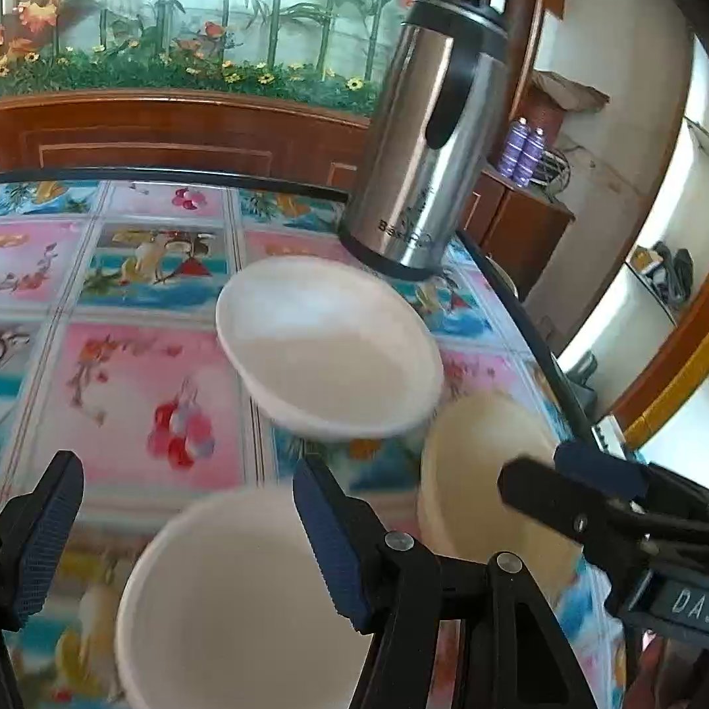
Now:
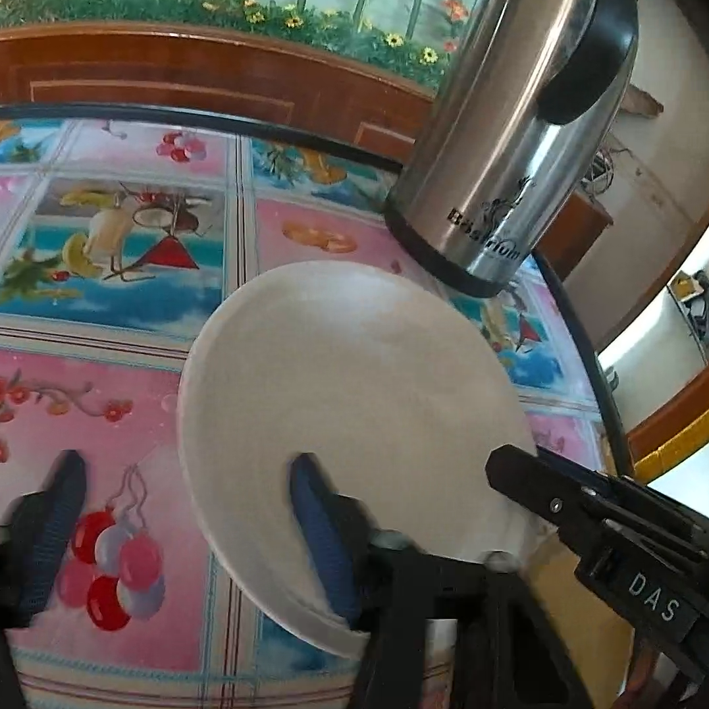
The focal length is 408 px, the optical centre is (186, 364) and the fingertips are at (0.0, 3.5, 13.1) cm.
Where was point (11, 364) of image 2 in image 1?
[103, 331]
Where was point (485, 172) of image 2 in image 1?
[402, 189]
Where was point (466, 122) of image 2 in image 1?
[387, 154]
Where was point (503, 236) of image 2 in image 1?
[421, 233]
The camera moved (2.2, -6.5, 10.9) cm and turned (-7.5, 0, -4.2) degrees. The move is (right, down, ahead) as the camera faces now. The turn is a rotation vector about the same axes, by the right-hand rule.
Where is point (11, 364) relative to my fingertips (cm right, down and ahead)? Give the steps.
Same point in image 1: (103, 331)
Lens distortion: too large to triangulate
Depth by eye ≈ 17.3 cm
Right of the camera ≈ -8.0 cm
Down from the camera ≈ 0.0 cm
From the fingertips = (right, down, depth) - fingertips = (-8.0, 0.0, 17.3) - (0.0, 3.5, 13.1) = (-8.0, -3.5, 4.2) cm
Between the fingers? no
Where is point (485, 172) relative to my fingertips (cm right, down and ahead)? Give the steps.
Same point in image 1: (402, 189)
Lens distortion: too large to triangulate
Depth by eye ≈ 18.5 cm
Right of the camera ≈ 19.0 cm
Down from the camera ≈ -12.2 cm
From the fingertips = (right, down, depth) - fingertips = (19.0, -12.2, 18.5) - (0.0, 3.5, 13.1) = (19.0, -15.7, 5.4) cm
Between the fingers? no
